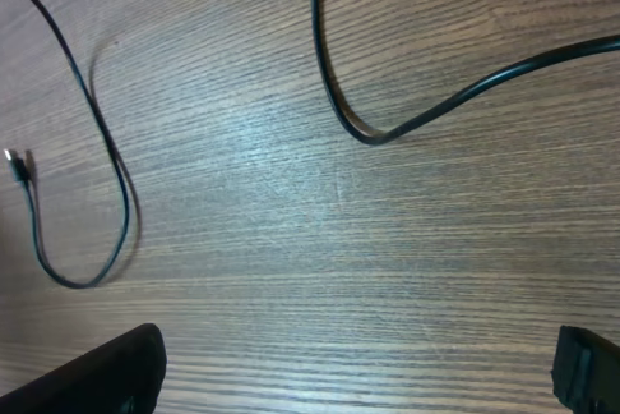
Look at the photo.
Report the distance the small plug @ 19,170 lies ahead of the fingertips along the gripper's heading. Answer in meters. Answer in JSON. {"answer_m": 0.199}
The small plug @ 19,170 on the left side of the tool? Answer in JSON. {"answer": true}
